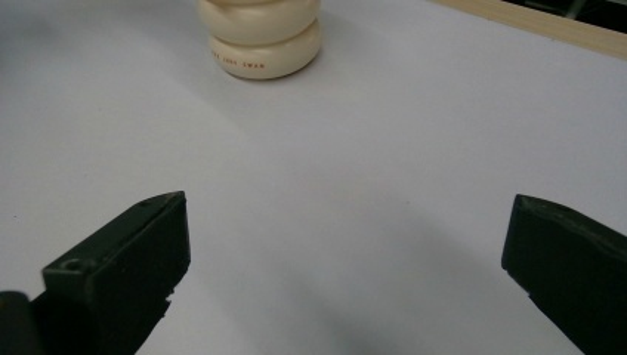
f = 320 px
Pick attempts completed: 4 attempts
Find the depth of the spot at x=342, y=167. In metres, please. Answer: 0.22 m
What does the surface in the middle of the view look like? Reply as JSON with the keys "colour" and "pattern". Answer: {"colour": "white", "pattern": "plain"}
What distance is the spot at x=261, y=37 from the camera at? In metres, please. Answer: 0.25 m
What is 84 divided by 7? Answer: 84 divided by 7 is 12.
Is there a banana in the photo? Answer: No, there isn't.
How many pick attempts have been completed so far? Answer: 4 attempts have been completed so far.
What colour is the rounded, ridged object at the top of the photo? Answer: It is a cream colour.
From where this photo was taken, how far away is the spot at x=246, y=39? In metres, please. Answer: 0.25 m
